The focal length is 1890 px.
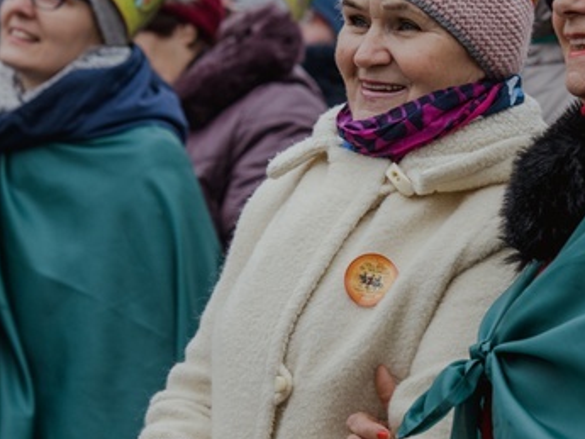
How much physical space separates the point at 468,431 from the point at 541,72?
5.60 ft

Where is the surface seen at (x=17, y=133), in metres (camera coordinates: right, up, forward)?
(-0.78, 0.25, 5.40)

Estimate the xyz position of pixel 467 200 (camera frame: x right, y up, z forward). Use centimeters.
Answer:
(36, 4, 386)

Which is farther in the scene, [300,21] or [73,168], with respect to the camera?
[300,21]

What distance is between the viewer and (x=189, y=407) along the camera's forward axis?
422 centimetres

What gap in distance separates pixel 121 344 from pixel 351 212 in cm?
162

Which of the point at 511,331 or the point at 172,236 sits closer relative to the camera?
the point at 511,331

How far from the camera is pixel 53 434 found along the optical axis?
17.7 ft

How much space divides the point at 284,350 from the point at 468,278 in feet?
1.34

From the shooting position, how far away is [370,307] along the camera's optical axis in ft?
12.5

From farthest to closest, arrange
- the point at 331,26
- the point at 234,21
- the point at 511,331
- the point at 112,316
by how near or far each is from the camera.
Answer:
the point at 331,26 → the point at 234,21 → the point at 112,316 → the point at 511,331

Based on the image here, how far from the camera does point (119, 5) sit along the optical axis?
5561 millimetres

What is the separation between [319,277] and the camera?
3.86m

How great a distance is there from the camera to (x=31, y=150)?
548 centimetres

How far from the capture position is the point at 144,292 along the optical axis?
5366 millimetres

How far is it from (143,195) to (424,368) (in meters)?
1.85

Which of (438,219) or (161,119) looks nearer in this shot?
(438,219)

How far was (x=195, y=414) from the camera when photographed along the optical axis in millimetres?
4196

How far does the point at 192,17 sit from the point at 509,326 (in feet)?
11.0

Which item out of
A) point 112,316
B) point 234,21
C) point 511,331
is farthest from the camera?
point 234,21

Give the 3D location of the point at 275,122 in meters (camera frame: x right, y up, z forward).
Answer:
(-0.05, 0.31, 6.01)

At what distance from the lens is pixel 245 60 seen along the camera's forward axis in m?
6.13

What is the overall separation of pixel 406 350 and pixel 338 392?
162 millimetres
